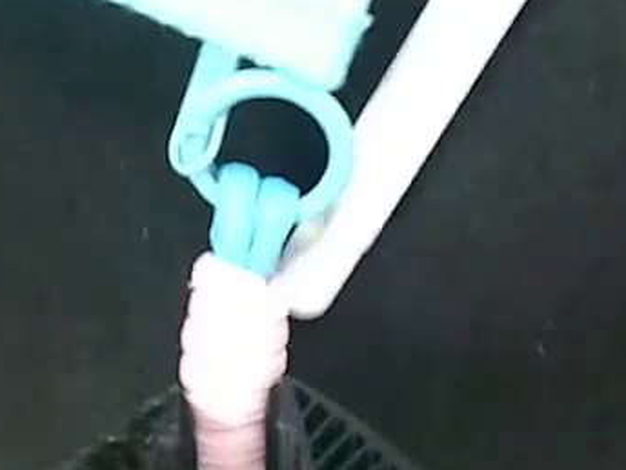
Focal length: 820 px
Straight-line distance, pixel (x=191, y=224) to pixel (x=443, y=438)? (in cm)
6 centimeters
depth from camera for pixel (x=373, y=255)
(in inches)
6 inches
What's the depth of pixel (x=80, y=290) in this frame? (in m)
0.14 meters
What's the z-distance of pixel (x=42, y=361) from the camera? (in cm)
15 centimeters
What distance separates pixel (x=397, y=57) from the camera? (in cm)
13 centimeters
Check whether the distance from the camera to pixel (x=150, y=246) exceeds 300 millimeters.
No
